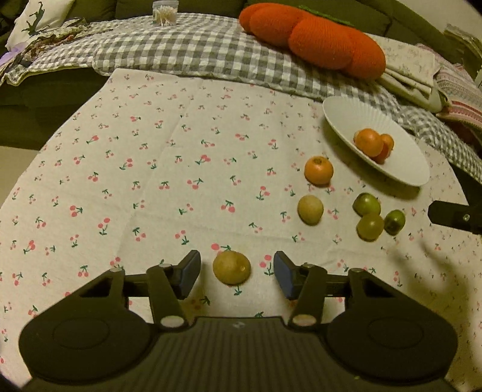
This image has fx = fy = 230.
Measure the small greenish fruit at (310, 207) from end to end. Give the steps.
Actual size ≈ 2.8 cm
Edge pixels: (304, 222), (315, 196)
Apparent size = √((315 - 304)² + (222 - 196)²) = 28 px
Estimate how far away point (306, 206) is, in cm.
20.9
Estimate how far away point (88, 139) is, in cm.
24.1
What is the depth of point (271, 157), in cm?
26.6
